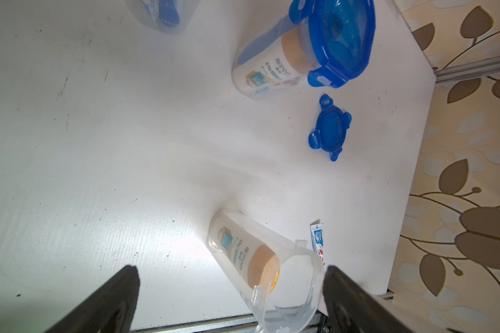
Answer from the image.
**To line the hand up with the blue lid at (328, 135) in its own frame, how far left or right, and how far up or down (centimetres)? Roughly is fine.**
19 to the right, 3 down

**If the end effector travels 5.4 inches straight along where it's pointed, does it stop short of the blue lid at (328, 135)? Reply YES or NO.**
YES

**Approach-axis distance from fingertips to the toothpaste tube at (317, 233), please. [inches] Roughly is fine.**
9

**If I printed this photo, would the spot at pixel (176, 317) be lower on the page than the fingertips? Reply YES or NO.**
YES

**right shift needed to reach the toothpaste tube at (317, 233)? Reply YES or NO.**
YES

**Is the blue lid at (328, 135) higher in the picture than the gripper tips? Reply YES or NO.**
YES

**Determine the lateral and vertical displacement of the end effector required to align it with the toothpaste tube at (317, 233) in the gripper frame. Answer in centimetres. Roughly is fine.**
18 to the right, 20 down

